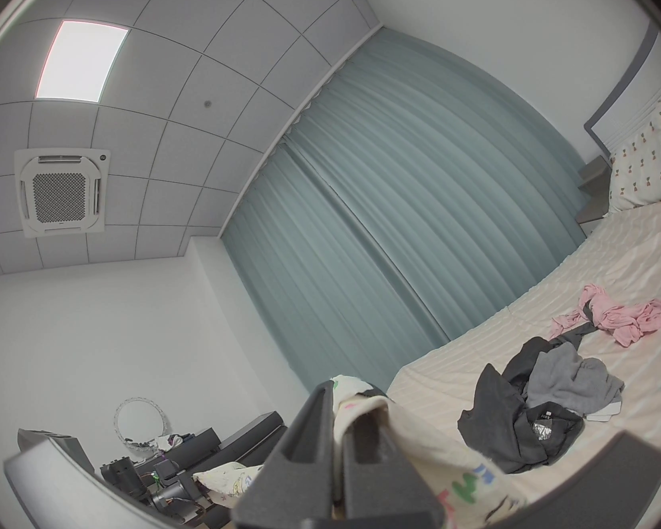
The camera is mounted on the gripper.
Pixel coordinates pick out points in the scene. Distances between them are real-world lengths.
need distance pixel 266,434 to pixel 443,320
A rough figure will do.
1.9m

Find the difference in distance from the camera, pixel 241,243 versus pixel 408,241. A rough figure will do.
1.1m

Compute the depth of pixel 387,119 in camera coordinates. A rough figure will do.
1.5m

Work out how far pixel 266,434 is from the camera's viewpoint. A rough figure will do.
1.5m

Of pixel 443,320 and pixel 311,321, which has the smaller depth?
pixel 443,320

